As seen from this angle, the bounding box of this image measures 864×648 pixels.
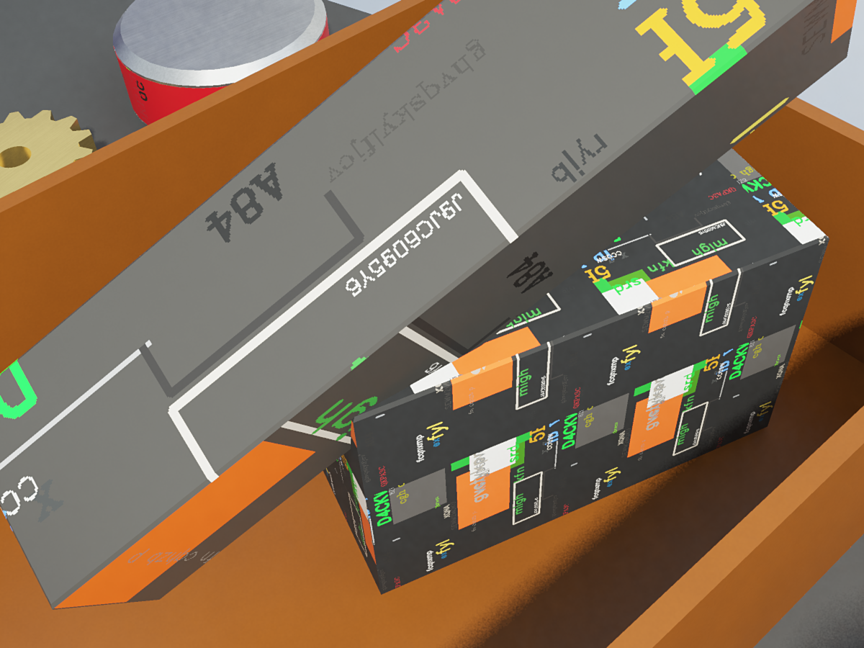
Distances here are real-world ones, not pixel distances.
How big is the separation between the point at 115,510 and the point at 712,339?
0.146m

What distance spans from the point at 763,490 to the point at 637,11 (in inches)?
6.05

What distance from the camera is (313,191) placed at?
20.4 cm

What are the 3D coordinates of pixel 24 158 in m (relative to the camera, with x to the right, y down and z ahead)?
(-0.151, -0.061, 0.382)

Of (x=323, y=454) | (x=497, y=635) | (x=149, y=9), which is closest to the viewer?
(x=323, y=454)

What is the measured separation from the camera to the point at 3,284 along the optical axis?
0.940 feet

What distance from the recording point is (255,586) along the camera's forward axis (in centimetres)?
27.6

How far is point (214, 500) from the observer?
0.207 meters

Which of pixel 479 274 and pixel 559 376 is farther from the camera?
pixel 559 376

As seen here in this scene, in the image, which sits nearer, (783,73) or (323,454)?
(783,73)

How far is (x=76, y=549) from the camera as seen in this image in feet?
0.667

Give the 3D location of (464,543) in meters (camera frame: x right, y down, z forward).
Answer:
(0.008, 0.058, 0.272)

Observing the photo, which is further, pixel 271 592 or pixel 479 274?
pixel 271 592

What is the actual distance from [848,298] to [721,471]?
67 millimetres

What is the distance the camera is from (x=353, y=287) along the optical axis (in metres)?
0.197

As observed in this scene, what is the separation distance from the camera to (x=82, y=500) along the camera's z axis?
205 mm

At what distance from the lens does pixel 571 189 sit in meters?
0.188

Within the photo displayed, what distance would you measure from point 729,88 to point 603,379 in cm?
8.1

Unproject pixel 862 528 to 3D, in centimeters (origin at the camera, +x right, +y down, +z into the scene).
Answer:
(11.5, 5.5, 27.7)

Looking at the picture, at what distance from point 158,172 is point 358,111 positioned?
117 mm

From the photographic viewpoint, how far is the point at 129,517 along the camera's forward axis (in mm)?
201

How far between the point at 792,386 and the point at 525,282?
138mm

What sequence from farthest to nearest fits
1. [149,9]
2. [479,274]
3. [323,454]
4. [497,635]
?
[149,9], [497,635], [323,454], [479,274]
